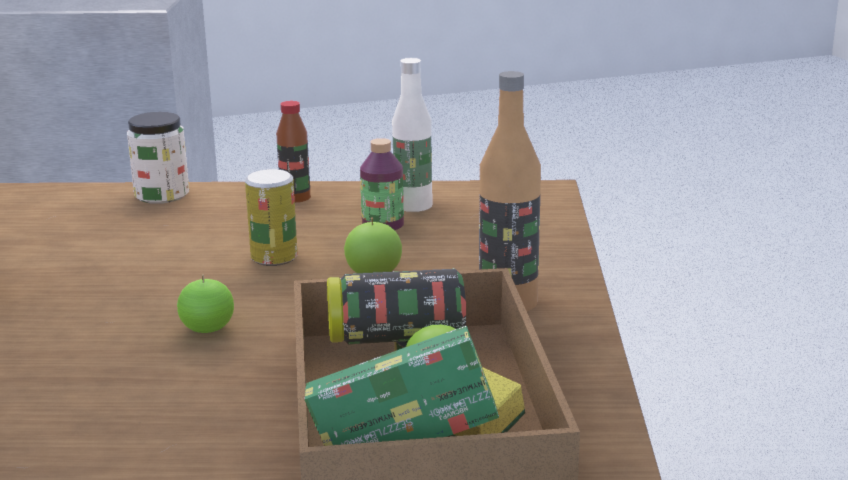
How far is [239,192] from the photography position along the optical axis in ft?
6.35

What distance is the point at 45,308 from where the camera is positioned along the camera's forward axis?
1543 mm

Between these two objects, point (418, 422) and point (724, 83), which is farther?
point (724, 83)

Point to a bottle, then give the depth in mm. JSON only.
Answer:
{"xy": [511, 195], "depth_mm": 1448}

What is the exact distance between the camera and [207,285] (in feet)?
4.76

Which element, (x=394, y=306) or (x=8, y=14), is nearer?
(x=394, y=306)

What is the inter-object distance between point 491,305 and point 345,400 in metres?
0.39

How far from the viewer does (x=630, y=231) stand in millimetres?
3566

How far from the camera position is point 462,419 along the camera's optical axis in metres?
1.12

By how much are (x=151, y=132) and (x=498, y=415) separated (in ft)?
3.07

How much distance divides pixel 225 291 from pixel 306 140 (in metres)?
0.47

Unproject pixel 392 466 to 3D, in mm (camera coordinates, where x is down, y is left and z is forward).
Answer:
(209, 29, 1099)

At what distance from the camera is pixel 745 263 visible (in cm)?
333.6

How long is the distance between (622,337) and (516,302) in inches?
63.74

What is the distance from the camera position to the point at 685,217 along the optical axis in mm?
3665

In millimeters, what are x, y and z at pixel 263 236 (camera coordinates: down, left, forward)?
(-5, 221, 1639)

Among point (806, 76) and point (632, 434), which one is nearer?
point (632, 434)

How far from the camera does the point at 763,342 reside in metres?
2.90
